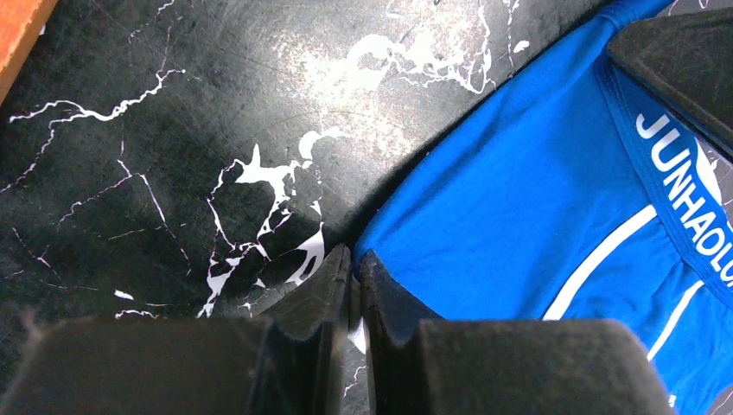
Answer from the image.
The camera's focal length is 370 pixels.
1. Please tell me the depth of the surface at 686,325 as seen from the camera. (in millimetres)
approx. 242 millimetres
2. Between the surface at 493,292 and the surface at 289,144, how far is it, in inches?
approx. 4.7 inches
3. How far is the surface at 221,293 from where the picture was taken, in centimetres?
approx. 13.9 centimetres
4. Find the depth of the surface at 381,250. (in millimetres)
approx. 149 millimetres
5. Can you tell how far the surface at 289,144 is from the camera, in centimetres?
approx. 13.0 centimetres
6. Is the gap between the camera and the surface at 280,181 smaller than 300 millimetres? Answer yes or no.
yes
